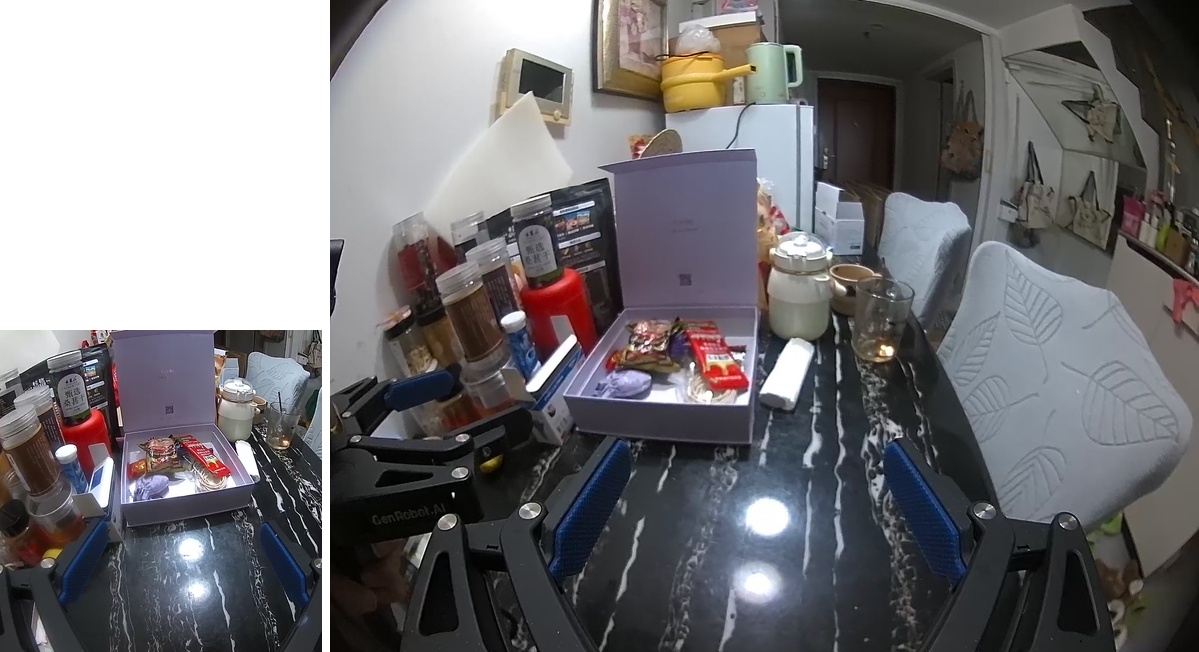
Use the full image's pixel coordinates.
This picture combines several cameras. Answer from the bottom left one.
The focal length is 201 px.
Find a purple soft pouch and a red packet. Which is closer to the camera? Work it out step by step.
Purple soft pouch: pixel (150, 487), depth ≈ 35.1 cm
Red packet: pixel (205, 457), depth ≈ 39.9 cm
Compare the depths: 35.1 < 39.9
Answer: purple soft pouch
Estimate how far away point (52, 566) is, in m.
0.064
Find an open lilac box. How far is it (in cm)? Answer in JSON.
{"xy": [183, 508], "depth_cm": 31.6}
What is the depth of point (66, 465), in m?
0.250
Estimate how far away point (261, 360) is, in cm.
82.2
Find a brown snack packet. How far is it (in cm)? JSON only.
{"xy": [161, 456], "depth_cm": 37.6}
